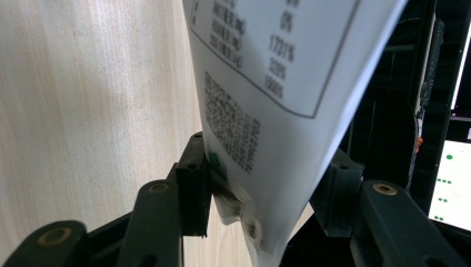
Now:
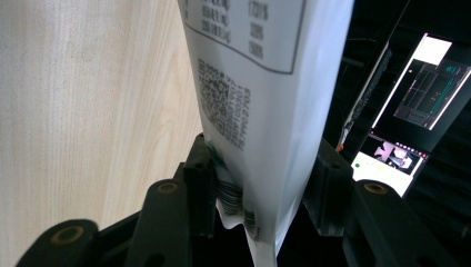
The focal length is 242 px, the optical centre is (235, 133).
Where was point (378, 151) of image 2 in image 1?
[470, 134]
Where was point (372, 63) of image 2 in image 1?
[424, 41]
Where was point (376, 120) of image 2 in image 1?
[453, 100]
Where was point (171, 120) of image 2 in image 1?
hidden
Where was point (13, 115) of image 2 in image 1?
[89, 171]
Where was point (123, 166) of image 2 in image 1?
hidden
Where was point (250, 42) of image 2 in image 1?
moved
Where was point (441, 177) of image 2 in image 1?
out of view
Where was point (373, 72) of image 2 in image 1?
[429, 50]
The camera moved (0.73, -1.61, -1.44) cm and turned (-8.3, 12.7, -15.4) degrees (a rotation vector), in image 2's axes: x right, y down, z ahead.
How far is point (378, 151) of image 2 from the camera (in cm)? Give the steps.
Same point in image 1: (470, 134)
Lens distortion: small
Without the rotation = (470, 134) rotated by (8.3, -12.7, 15.4) degrees = (380, 148)
Shift in y = 148 − 151 = -3 px, too small to triangulate
Depth ≈ 132.5 cm
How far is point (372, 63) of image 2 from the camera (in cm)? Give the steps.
Same point in image 1: (424, 41)
Lens distortion: small
Without the rotation = (424, 41) rotated by (8.3, -12.7, 15.4) degrees = (376, 58)
Shift in y = 58 − 63 = -5 px, too small to triangulate
Depth ≈ 104.5 cm
